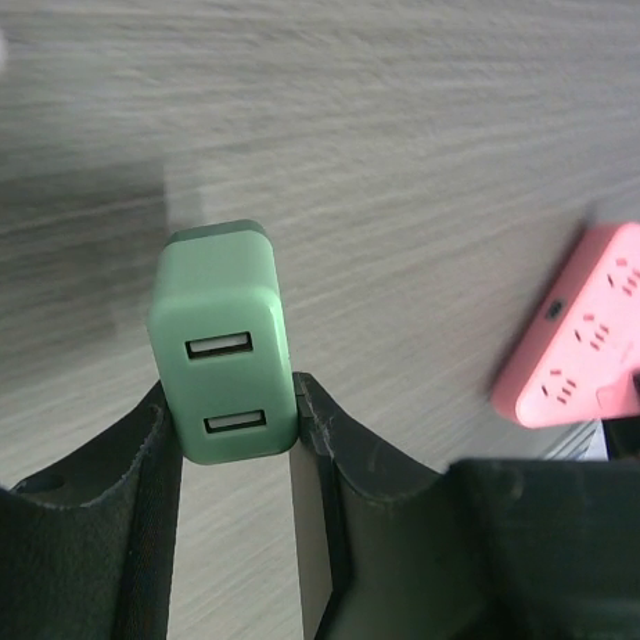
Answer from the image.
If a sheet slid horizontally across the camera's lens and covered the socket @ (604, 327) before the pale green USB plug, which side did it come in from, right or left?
right
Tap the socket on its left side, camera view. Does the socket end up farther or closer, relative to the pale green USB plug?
farther
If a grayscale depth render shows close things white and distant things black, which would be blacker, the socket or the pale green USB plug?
the socket
